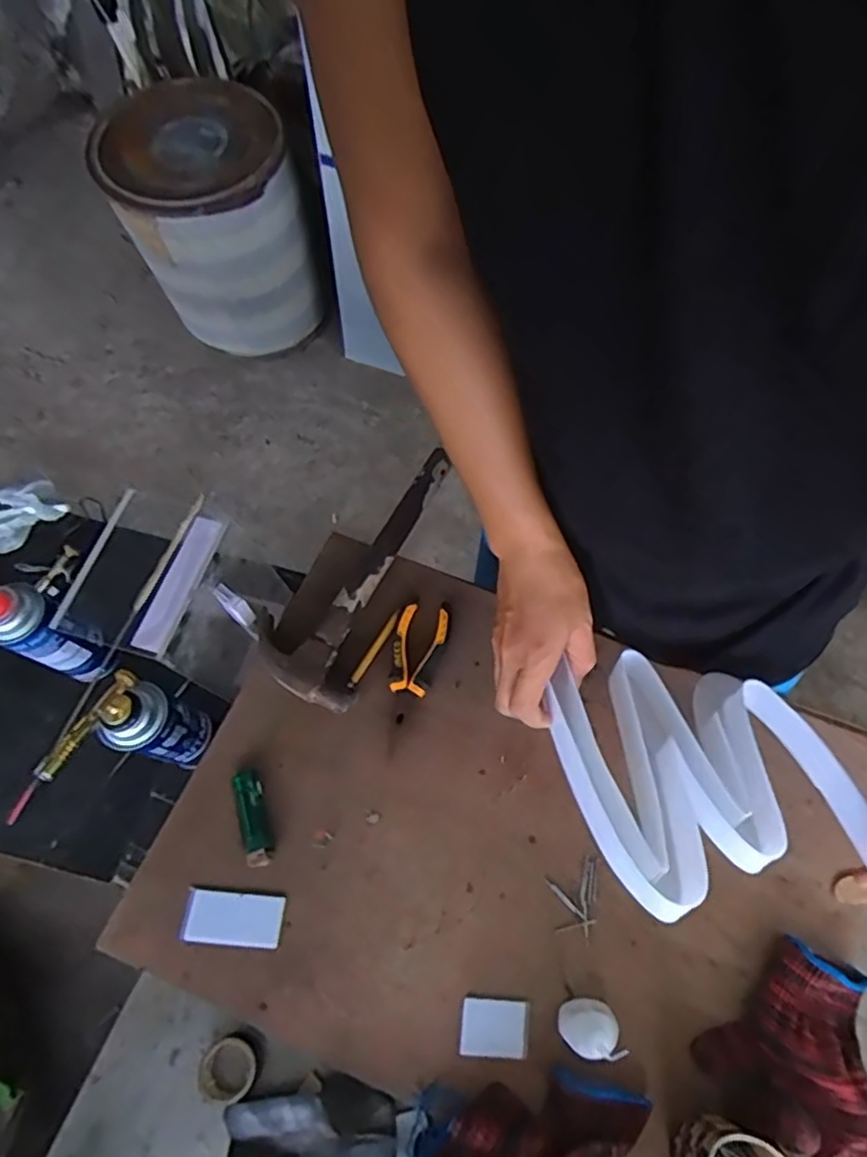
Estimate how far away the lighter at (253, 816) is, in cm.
58.6
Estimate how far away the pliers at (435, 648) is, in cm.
64.4
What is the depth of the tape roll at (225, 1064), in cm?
52.4
